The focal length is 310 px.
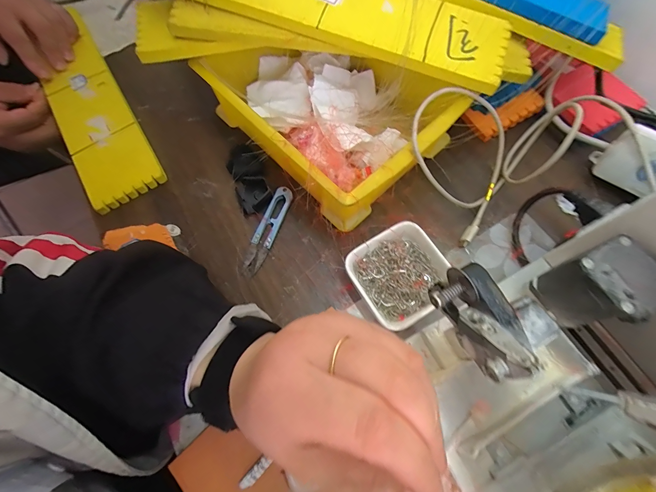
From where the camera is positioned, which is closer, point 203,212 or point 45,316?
point 45,316

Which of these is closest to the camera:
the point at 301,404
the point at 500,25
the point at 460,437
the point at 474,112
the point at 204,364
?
the point at 301,404

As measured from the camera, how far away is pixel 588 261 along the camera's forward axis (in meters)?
0.197

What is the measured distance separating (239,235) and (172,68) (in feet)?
0.813

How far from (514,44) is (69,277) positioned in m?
0.433

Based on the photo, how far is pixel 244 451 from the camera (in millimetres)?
256

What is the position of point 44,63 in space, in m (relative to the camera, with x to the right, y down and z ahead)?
(-0.373, -0.241, 0.414)

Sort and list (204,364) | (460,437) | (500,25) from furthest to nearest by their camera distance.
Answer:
(500,25) → (460,437) → (204,364)

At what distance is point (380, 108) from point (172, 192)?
26.0 cm

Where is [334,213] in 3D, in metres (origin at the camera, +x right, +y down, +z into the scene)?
(0.006, -0.034, 0.323)

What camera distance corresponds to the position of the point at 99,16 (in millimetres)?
460

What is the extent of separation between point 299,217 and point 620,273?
26.0cm

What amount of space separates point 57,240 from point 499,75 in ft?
1.317

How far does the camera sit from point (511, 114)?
1.179 ft

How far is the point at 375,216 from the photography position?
0.331 meters

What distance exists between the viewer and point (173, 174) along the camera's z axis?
1.215 ft

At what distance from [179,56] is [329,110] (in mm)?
155

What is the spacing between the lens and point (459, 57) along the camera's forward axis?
0.281 meters

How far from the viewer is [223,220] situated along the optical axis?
340mm

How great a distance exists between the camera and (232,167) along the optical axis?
0.353 metres

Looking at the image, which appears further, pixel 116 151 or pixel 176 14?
pixel 116 151

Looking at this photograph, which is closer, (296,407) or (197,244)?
(296,407)

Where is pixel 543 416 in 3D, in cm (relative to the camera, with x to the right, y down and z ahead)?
(17.1, 13.5, 25.0)
